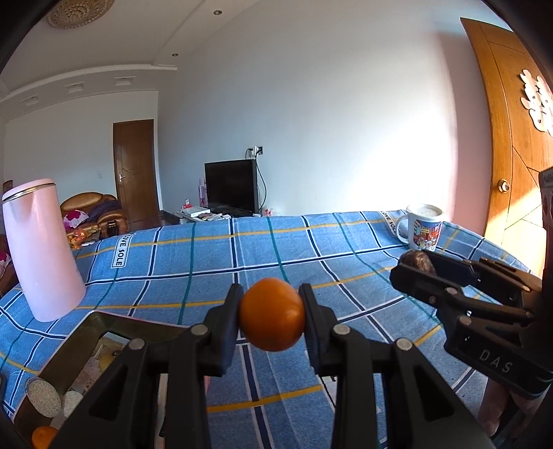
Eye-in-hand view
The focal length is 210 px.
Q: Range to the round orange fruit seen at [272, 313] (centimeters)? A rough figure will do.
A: 9 cm.
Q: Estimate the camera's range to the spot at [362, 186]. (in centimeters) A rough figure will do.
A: 118 cm.
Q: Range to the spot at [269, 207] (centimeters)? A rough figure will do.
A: 179 cm.
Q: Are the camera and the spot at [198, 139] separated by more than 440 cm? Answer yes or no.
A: No.
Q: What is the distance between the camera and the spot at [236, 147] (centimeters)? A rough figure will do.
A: 189 cm.
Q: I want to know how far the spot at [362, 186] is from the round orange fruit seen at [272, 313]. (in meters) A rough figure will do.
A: 1.27 m.
